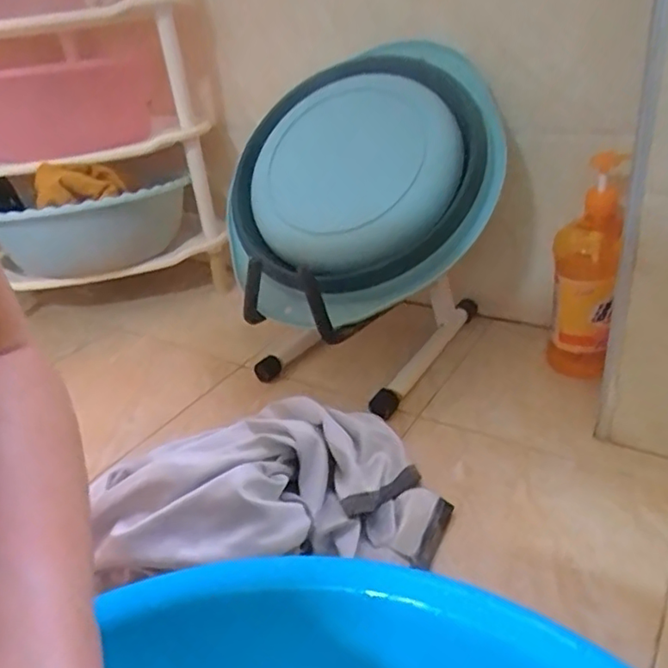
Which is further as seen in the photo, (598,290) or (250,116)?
(250,116)

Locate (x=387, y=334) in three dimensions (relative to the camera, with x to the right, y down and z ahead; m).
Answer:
(0.083, 0.001, 0.921)

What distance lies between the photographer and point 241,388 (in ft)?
2.87

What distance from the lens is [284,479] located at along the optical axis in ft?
1.92

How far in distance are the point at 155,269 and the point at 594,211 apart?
2.557ft

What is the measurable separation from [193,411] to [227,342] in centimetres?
17.1

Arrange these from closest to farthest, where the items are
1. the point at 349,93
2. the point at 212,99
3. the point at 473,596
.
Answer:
the point at 473,596
the point at 349,93
the point at 212,99

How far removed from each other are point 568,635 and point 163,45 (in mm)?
962

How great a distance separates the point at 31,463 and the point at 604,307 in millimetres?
657

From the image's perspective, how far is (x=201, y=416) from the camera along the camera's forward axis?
82.1cm

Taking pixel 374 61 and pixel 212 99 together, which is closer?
pixel 374 61

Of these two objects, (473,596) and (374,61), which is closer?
(473,596)

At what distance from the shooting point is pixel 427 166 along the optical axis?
74.8 cm

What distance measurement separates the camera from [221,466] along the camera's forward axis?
57.0 cm

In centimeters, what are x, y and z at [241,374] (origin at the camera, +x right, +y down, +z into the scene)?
(-14.1, 6.2, 90.5)

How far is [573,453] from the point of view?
26.02 inches

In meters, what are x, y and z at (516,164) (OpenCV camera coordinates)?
(0.249, -0.230, 0.810)

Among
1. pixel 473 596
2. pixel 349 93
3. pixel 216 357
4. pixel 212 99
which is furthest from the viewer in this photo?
pixel 212 99

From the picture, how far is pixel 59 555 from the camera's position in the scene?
25.3cm

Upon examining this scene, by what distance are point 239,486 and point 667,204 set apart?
46.4cm

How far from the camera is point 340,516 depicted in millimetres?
571

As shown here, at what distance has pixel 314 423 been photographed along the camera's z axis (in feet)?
2.10

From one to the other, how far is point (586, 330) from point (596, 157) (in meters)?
0.21
